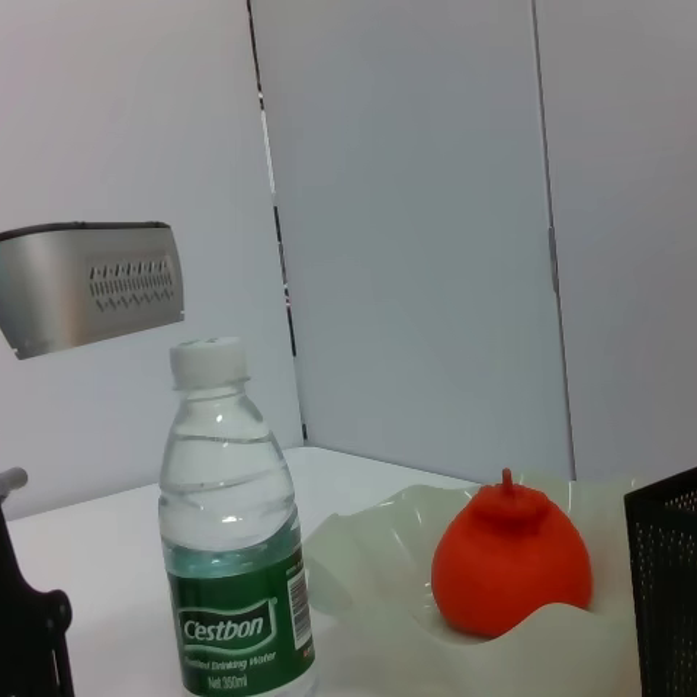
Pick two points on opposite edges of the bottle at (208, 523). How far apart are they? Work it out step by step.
True span ~ 5.9 cm
Endpoints: (159, 529), (296, 513)
Apparent span = sqrt((296 - 159)**2 + (529 - 513)**2) = 138 px
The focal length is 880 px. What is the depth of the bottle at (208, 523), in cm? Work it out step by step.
Depth = focal length * true span / apparent span = 880 * 5.9 / 138 = 37.6 cm
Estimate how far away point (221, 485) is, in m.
0.377
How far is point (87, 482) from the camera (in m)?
0.861
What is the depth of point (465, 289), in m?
0.737
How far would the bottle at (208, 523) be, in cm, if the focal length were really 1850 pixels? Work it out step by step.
Depth = focal length * true span / apparent span = 1850 * 5.9 / 138 = 79.1 cm
